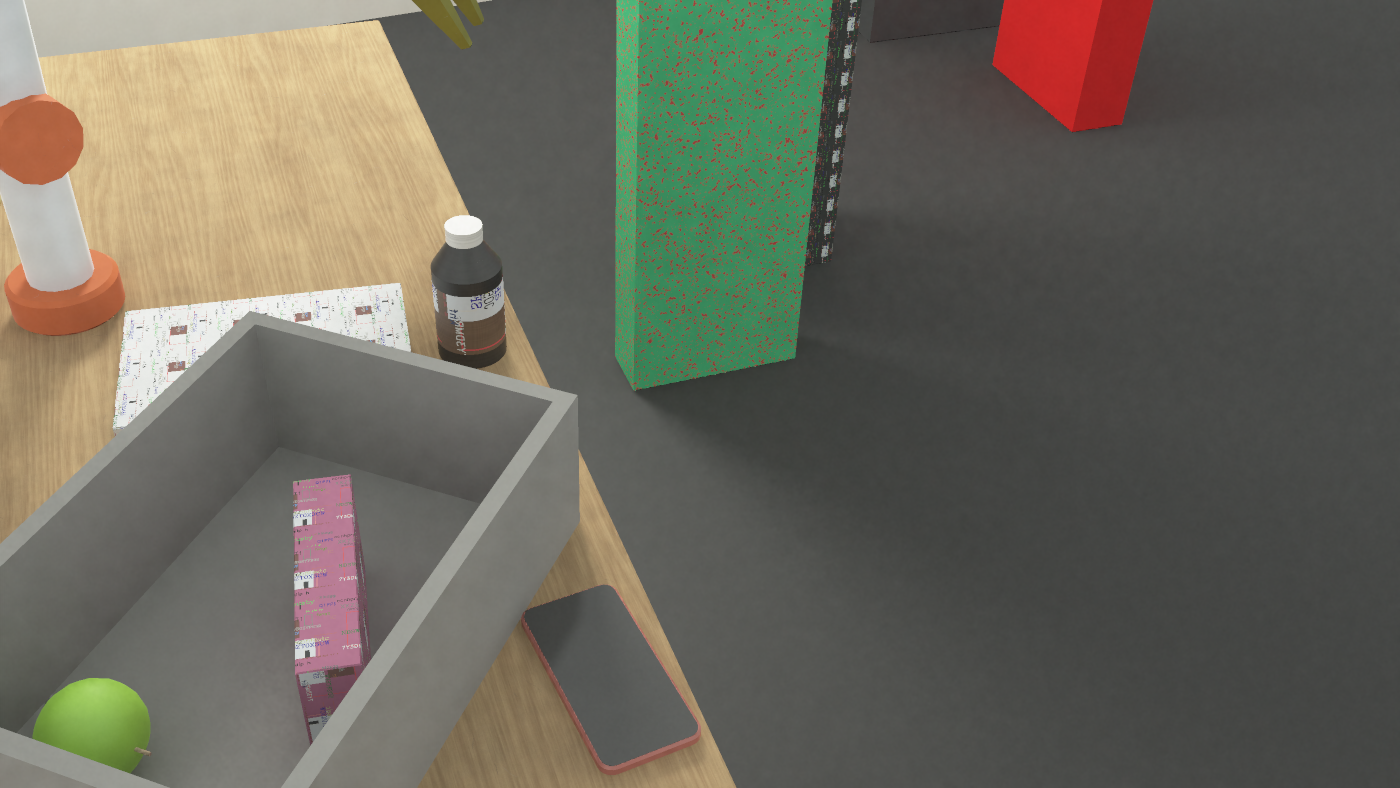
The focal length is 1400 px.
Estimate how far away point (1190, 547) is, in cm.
211.0
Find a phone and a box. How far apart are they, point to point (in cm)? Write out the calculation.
Phone: at (610, 679), depth ≈ 91.0 cm
Box: at (328, 597), depth ≈ 84.4 cm
Offset across the image ≈ 17.8 cm
Depth offset = 91.0 - 84.4 = 6.6 cm
Total distance = sqrt(offset across the image^2 + depth offset^2) = sqrt(17.8^2 + 6.6^2) = 19.0 cm
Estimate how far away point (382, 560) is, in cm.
99.2
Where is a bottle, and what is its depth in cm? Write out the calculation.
Pixel: (468, 296)
Opposite edges: (433, 295), (503, 289)
Size in the image = sqrt((503 - 433)^2 + (295 - 289)^2) = 70 px
Physical size ≈ 5.6 cm
Distance from the camera = focal length * physical size / size in the image = 1400 * 5.6 / 70 = 112.0 cm
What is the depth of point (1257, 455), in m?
2.286
